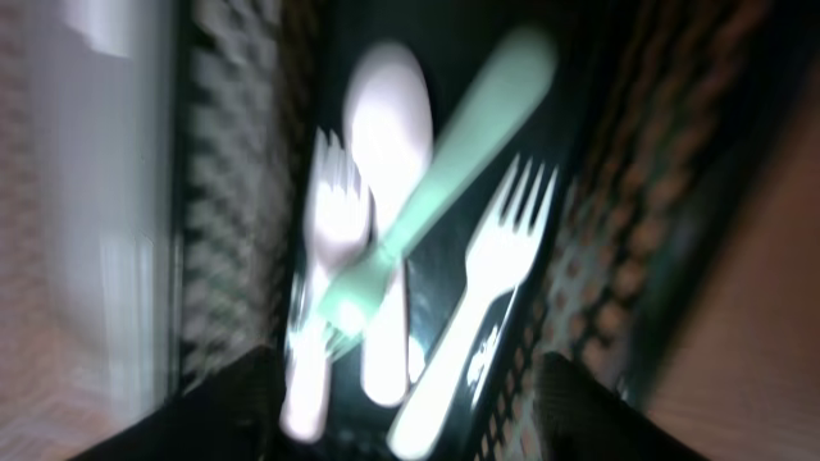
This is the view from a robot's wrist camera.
shift to point the gripper at the white plastic utensil at column 388, row 119 = 8 mm left, then 41 mm up
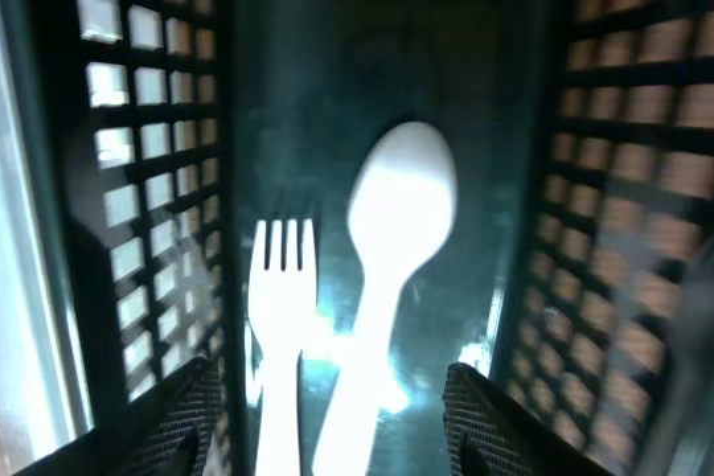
shift to point the gripper at the white plastic utensil at column 417, row 158 = 29 mm right, then 36 mm up
